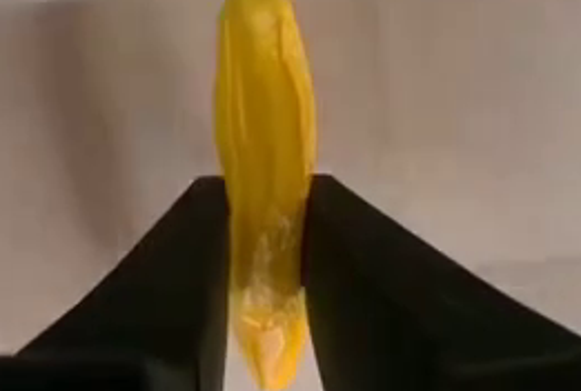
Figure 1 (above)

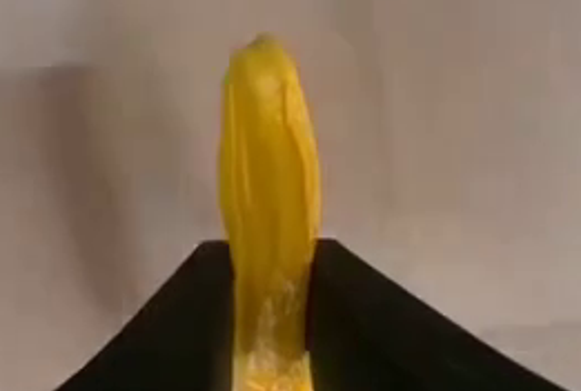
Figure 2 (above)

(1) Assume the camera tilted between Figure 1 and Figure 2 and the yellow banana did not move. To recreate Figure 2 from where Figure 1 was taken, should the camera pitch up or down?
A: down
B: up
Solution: B
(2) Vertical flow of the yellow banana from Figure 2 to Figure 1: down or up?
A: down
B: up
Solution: B
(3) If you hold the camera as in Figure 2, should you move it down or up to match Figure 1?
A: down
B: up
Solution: A
